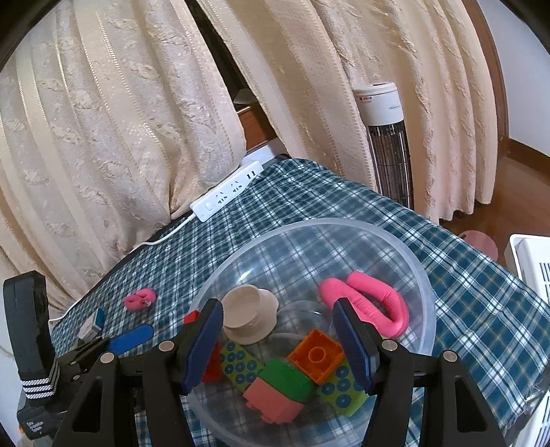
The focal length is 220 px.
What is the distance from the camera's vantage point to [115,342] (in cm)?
15.2

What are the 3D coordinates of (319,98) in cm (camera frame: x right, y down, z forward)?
(9.8, -28.5, 43.1)

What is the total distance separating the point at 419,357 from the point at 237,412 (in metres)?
0.15

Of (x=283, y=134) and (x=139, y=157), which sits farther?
(x=283, y=134)

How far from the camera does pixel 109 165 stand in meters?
0.36

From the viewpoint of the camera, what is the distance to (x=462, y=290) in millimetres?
128

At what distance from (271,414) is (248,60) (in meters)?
0.61

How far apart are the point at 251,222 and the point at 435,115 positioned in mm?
798

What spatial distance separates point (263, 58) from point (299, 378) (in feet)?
1.98

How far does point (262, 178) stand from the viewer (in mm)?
492

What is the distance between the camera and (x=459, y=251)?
15.5 cm

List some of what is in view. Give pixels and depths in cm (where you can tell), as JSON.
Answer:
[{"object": "white power strip", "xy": [226, 192], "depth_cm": 47.6}, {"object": "small blue-and-white box", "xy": [94, 323]}, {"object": "clear plastic bowl", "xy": [425, 289]}, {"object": "tower heater", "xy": [387, 143], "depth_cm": 49.7}, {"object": "pink roll", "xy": [370, 300], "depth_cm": 16.0}, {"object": "beige cup", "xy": [248, 309], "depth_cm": 19.4}]

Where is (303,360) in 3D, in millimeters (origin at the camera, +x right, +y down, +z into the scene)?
(20, 97, 134)

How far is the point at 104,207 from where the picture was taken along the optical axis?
46.4cm

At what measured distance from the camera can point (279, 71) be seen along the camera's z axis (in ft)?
1.46

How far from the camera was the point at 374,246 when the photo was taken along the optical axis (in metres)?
0.21

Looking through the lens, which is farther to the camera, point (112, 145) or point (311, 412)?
point (112, 145)

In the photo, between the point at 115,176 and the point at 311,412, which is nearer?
the point at 311,412
